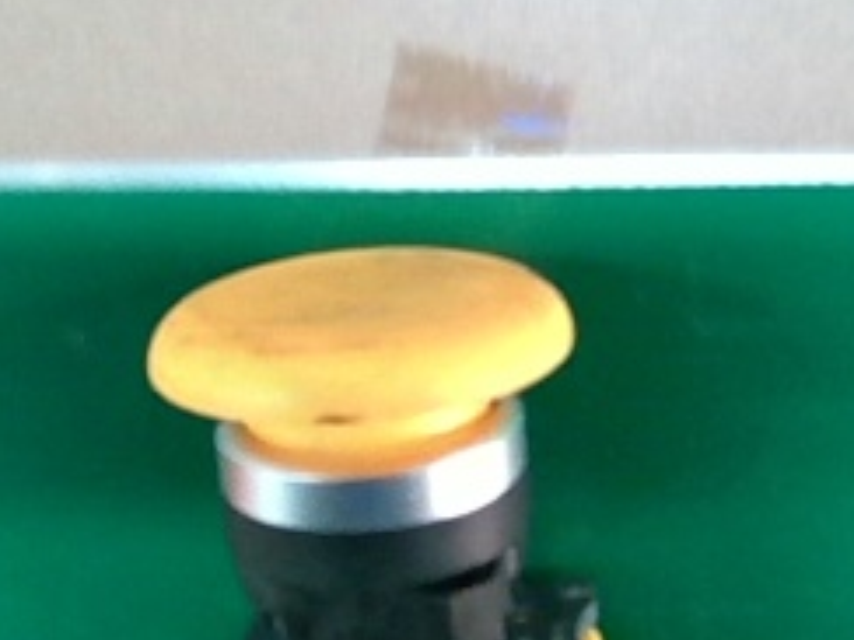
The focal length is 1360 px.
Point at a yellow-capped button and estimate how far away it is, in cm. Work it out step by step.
Position in the image: (369, 358)
Opposite edges: (148, 360), (565, 360)
Size in the image = 565 - 148 = 417 px
Physical size ≈ 3.9 cm
Distance from the camera = focal length · physical size / size in the image = 1360 · 3.9 / 417 = 12.7 cm
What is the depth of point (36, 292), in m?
0.15
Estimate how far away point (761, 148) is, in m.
0.22
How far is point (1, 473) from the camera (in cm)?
15.3
